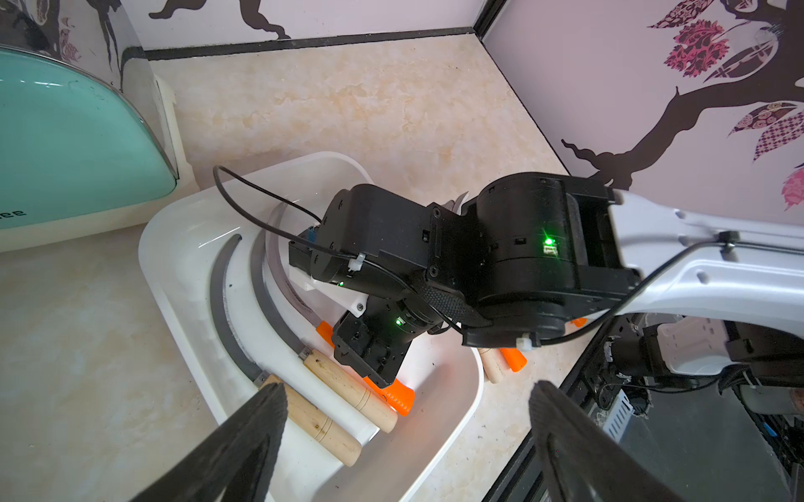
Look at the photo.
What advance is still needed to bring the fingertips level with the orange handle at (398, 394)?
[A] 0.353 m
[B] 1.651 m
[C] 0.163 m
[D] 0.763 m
C
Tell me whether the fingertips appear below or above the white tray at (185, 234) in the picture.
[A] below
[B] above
A
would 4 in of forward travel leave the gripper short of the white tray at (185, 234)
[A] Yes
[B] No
A
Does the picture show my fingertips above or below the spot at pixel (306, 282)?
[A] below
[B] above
A
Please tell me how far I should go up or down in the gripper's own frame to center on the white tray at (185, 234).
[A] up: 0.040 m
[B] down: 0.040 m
B
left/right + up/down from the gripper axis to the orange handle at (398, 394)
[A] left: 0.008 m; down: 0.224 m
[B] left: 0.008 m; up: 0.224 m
A
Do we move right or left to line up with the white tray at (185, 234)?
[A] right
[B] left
B
